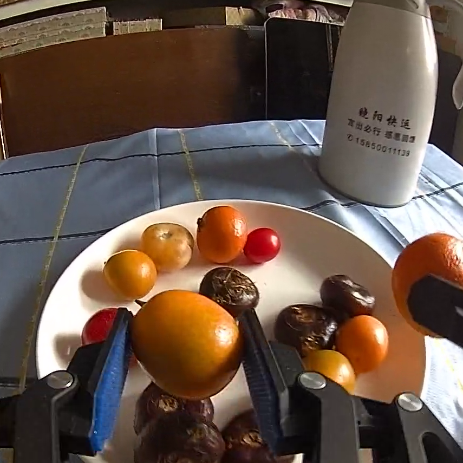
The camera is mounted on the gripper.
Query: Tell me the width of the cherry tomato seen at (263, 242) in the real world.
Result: approx. 31 mm
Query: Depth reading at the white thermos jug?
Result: approx. 271 mm
